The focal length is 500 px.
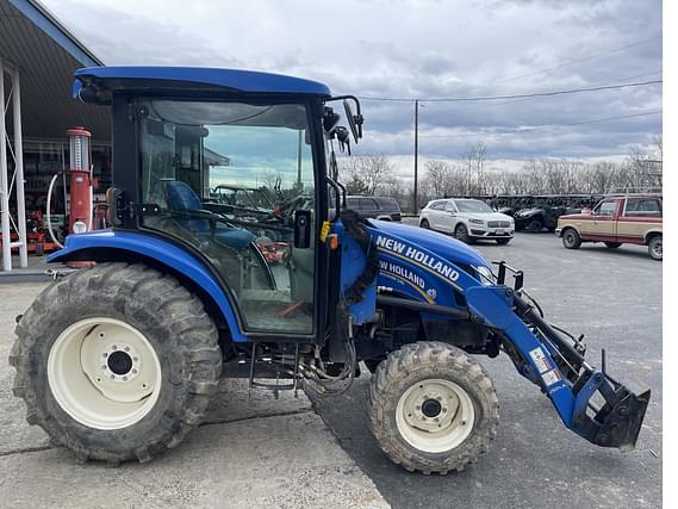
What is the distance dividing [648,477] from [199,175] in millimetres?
3487

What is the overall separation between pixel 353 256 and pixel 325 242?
0.84 ft

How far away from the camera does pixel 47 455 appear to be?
3197 mm

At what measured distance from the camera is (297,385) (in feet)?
11.1

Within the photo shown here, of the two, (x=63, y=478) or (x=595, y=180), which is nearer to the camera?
(x=63, y=478)

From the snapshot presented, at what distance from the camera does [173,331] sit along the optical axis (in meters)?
3.04

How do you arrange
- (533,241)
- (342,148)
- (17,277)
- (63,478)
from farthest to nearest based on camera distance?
(533,241)
(17,277)
(342,148)
(63,478)

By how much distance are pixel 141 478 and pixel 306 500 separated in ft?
3.37

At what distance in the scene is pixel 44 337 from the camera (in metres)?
3.08

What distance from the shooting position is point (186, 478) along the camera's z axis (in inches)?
119

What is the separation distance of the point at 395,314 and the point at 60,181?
1637cm

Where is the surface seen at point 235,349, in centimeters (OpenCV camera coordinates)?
(-74, 68, 356)

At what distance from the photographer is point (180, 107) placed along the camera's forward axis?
3141 mm

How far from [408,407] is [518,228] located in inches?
900

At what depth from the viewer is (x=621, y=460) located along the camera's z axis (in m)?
3.47

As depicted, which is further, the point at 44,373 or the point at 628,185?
the point at 628,185

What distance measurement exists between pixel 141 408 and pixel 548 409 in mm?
3220

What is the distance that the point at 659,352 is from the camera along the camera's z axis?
19.6 ft

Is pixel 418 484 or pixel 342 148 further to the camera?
pixel 342 148

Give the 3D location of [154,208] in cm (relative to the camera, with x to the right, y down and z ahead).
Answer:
(-120, -30, 323)

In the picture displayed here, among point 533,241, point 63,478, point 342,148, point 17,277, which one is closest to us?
point 63,478

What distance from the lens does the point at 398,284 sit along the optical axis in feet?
11.8

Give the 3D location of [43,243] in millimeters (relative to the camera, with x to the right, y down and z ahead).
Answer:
(-7326, -266, 12247)
